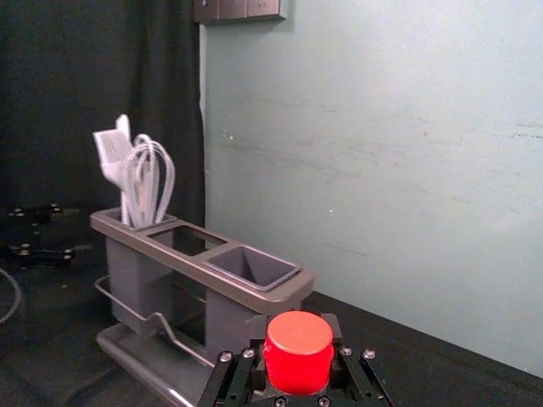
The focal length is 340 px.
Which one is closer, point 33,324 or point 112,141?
point 112,141

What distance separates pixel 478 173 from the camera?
2.101 feet

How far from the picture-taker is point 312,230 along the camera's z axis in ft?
2.83

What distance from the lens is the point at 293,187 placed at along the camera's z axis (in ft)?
2.84

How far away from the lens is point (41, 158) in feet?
2.53

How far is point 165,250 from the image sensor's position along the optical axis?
27.6cm

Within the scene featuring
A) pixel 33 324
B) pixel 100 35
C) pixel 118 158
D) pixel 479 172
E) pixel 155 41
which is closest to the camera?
pixel 118 158

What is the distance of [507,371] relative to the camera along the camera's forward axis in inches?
15.61

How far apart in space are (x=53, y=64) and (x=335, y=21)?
0.62 metres

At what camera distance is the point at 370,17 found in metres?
0.68

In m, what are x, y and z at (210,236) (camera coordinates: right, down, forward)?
(-0.058, 0.031, 0.322)

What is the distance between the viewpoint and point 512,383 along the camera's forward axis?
1.247 ft

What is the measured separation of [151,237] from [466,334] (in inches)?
28.33

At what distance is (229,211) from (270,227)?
0.477 feet

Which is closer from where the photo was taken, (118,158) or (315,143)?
(118,158)

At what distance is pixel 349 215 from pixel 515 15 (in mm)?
478

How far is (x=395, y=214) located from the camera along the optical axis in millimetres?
742

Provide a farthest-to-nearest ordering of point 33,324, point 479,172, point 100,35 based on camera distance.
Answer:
point 100,35 → point 479,172 → point 33,324

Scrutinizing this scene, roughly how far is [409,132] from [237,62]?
18.42 inches

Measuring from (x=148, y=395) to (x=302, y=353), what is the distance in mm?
282

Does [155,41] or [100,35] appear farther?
[155,41]

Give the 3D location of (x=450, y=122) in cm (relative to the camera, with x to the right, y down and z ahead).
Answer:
(35.0, -15.9, 64.5)

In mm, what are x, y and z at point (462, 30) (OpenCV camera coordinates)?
(349, -316, 601)
